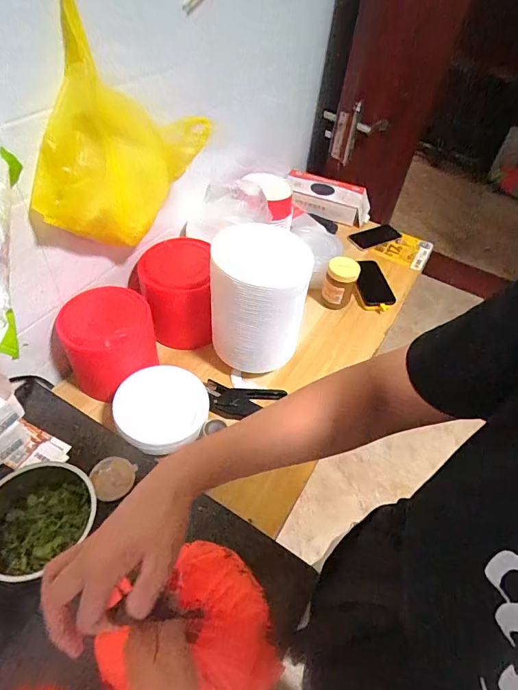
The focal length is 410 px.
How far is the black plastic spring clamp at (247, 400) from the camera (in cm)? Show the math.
Edges: (204, 384), (286, 395)
True size ~ 15.8 cm
Apparent size = sqrt((286 - 204)**2 + (395 - 384)**2) = 83 px
Distance = focal length * true size / apparent size = 410 * 15.8 / 83 = 78.0 cm
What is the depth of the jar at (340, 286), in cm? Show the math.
Edges: (347, 257), (331, 309)
True size ~ 12.8 cm
Apparent size = sqrt((347 - 331)**2 + (309 - 257)**2) = 54 px
Distance = focal length * true size / apparent size = 410 * 12.8 / 54 = 97.2 cm
